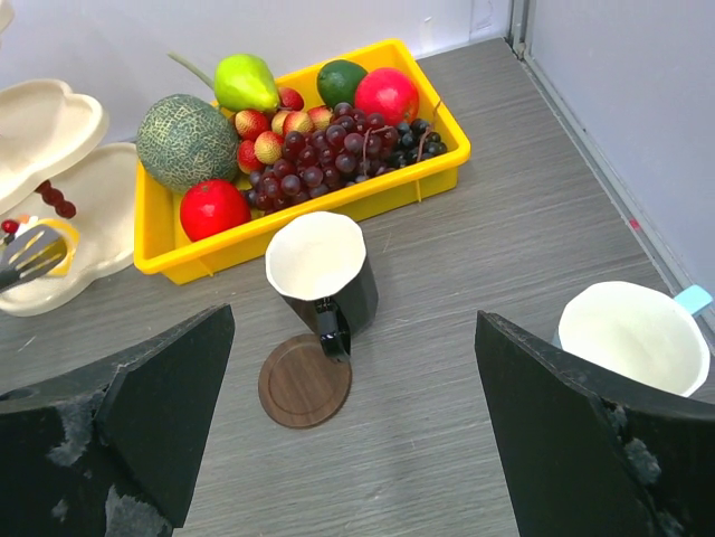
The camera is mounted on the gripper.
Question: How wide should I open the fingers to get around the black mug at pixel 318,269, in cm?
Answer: Approximately 7.2 centimeters

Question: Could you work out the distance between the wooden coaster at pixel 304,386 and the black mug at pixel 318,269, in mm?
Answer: Approximately 116 millimeters

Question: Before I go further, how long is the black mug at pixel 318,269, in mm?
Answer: Approximately 116 millimeters

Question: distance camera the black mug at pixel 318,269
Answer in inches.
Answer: Approximately 14.2 inches

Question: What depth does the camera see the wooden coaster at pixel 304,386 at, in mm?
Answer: Approximately 401 millimeters

